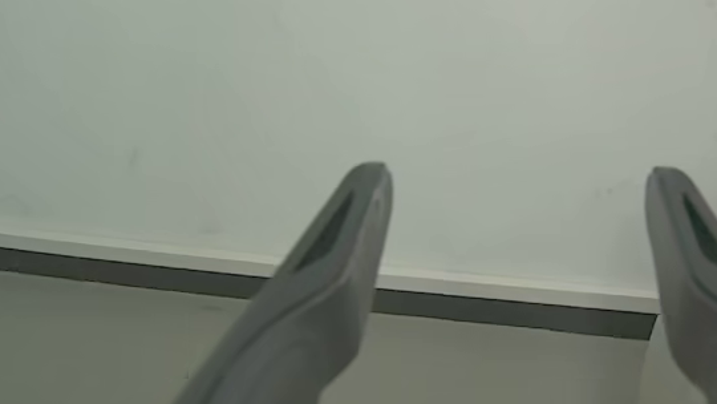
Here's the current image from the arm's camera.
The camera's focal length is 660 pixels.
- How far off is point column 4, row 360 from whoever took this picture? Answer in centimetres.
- 87.2 cm.
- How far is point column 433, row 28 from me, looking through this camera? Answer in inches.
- 25.7 in.
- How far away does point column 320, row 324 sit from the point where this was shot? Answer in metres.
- 0.088 m.
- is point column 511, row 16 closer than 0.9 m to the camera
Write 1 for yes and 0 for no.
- 1
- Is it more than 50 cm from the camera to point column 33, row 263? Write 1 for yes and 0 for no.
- 1
